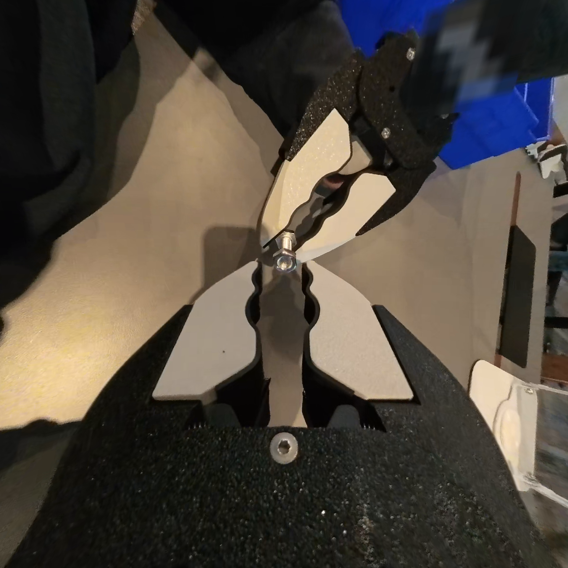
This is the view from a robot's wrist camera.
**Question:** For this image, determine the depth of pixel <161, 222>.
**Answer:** 18 centimeters.

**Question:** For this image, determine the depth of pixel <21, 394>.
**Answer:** 14 centimeters.

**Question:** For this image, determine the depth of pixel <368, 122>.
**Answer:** 15 centimeters.

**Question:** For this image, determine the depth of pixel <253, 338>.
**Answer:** 8 centimeters.

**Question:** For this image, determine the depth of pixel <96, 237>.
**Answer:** 16 centimeters.

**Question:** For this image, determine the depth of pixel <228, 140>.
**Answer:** 21 centimeters.

